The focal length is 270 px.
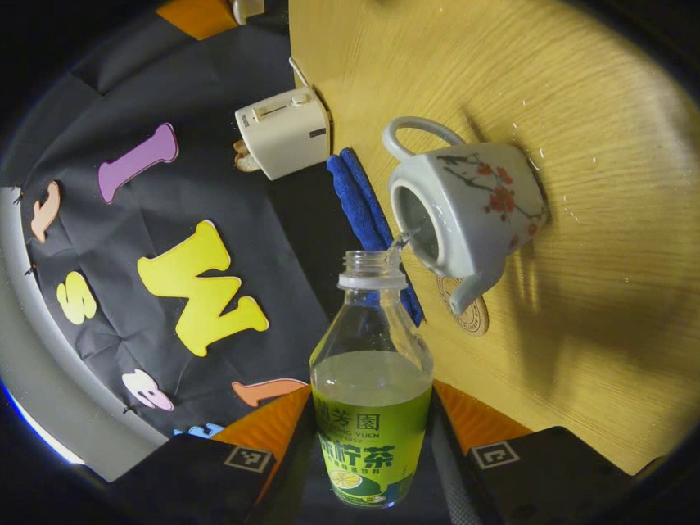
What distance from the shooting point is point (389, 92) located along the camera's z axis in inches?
7.45

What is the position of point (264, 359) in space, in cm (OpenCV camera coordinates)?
(-24.3, 30.2, 65.4)

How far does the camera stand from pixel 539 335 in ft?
0.49

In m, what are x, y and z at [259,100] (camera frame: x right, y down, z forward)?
(-0.244, -0.487, 0.536)

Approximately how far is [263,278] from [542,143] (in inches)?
24.31

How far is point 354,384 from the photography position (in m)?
0.09

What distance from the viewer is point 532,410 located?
6.79 inches

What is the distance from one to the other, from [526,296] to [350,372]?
141mm

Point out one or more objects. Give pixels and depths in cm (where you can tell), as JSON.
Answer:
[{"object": "bottle", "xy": [372, 404], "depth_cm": 8.7}, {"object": "teapot", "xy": [471, 207], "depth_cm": 8.8}, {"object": "coaster", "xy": [473, 315]}]

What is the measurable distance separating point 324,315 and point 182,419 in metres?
0.82

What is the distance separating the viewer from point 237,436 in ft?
0.24

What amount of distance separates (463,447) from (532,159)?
0.15 meters

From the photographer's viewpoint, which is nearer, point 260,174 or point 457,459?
point 457,459

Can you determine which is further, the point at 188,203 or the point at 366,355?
the point at 188,203

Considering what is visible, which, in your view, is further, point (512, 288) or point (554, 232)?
point (512, 288)

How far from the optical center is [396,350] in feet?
0.32

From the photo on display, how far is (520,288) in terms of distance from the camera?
0.523 feet

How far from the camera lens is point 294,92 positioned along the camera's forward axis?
36.0cm
